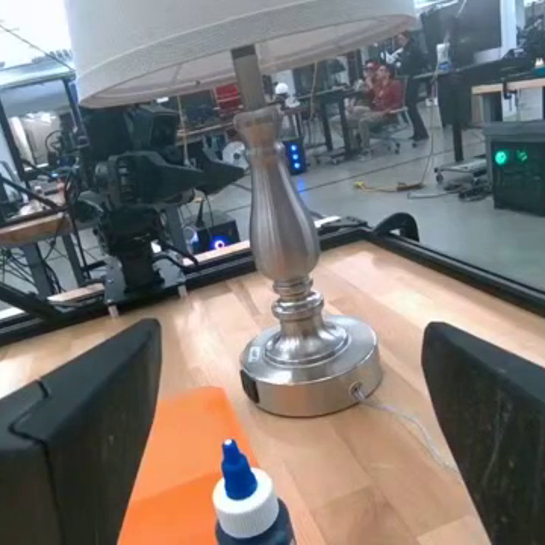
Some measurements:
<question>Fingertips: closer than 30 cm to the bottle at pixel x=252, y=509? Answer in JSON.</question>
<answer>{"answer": true}</answer>
